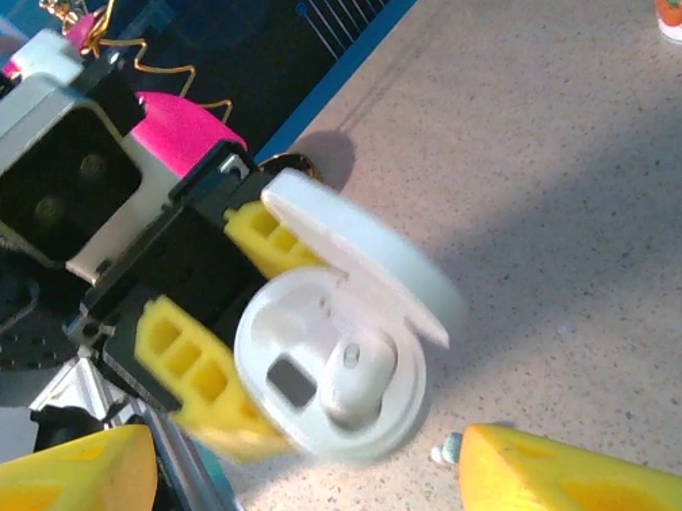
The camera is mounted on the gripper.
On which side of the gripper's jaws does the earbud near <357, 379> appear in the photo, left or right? right
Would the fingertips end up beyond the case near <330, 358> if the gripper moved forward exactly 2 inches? yes
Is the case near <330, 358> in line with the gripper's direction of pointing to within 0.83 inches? yes
